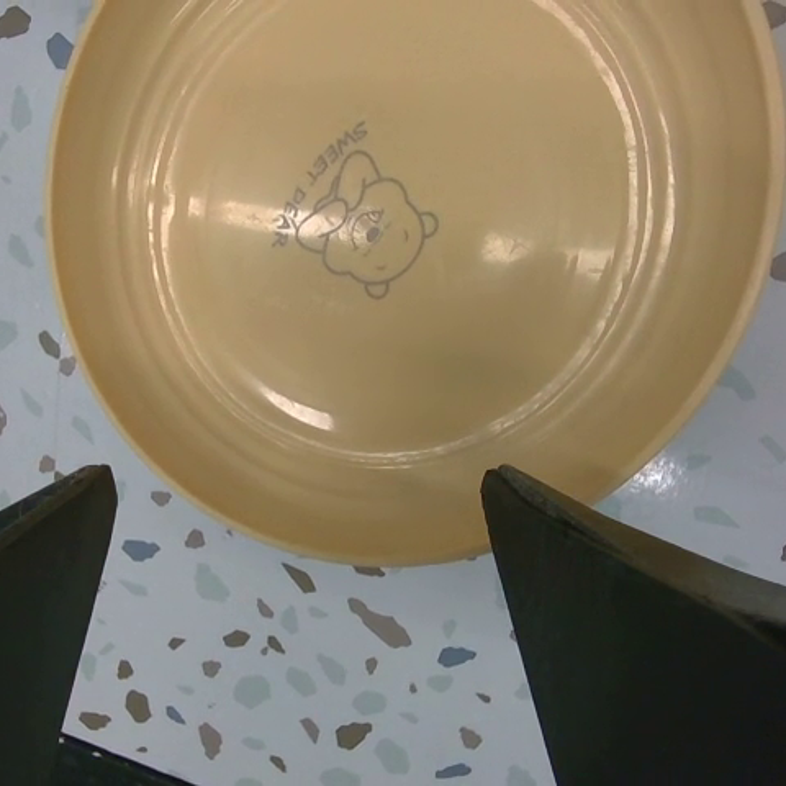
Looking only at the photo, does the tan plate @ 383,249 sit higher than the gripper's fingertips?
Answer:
yes
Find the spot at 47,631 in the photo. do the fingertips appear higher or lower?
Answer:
higher
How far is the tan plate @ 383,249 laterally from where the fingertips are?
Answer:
2.6 centimetres right
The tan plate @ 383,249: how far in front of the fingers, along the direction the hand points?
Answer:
7.8 centimetres
